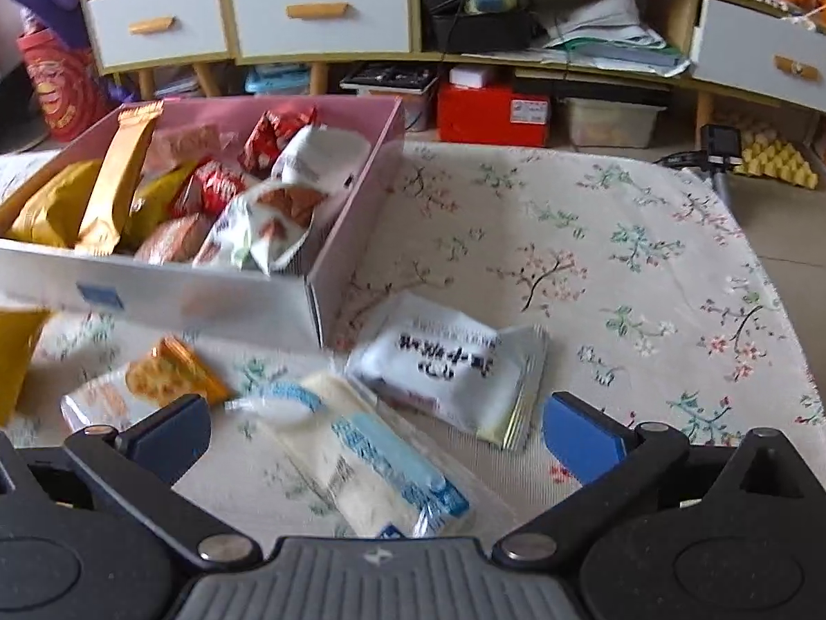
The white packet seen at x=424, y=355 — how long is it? 3.3in.
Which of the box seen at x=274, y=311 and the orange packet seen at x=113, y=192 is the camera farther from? The orange packet.
